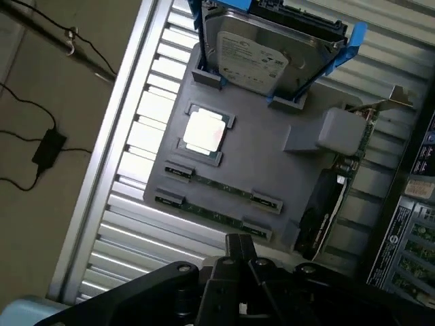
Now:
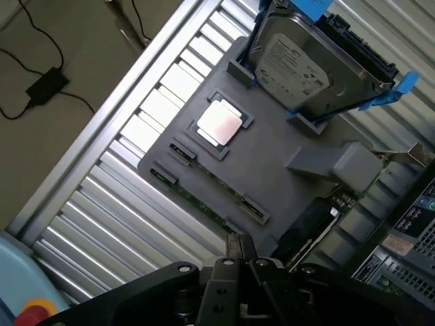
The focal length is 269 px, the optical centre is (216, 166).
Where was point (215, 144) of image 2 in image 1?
[207, 153]
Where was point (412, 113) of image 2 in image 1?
[390, 54]
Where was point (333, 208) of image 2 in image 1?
[339, 176]
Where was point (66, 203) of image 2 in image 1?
[92, 254]
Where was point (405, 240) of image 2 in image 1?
[426, 182]
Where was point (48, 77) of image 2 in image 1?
[47, 140]
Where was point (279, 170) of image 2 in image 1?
[278, 155]
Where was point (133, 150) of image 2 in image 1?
[135, 184]
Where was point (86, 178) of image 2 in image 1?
[101, 225]
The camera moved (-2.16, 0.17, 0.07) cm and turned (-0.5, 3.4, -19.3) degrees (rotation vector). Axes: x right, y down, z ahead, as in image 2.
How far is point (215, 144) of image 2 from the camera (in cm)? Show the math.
Match in image 1: (207, 153)
Lens distortion: small
Corrected for the turn = (207, 153) rotated by (0.5, -3.4, 19.3) degrees = (196, 146)
Parallax in x = 196 - 215 = -19 px
Pixels from centre = 196 - 216 = -20 px
Depth = (focal length * move right - pixels from centre * move ahead) / parallax = (269 * (-2.16) - (-20) * 0.07) / (-19) = (-581.04 - (-1.4)) / (-19) = -579.64 / (-19) = 30.5 cm
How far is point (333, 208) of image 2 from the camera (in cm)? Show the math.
Match in image 1: (339, 176)
Lens distortion: small
Corrected for the turn = (339, 176) rotated by (0.5, -3.4, 19.3) degrees = (311, 210)
Parallax in x = 311 - 333 = -22 px
Pixels from centre = 311 - 216 = 95 px
Depth = (focal length * move right - pixels from centre * move ahead) / parallax = (269 * (-2.16) - 95 * 0.07) / (-22) = (-581.04 - 6.65) / (-22) = -587.69 / (-22) = 26.7 cm
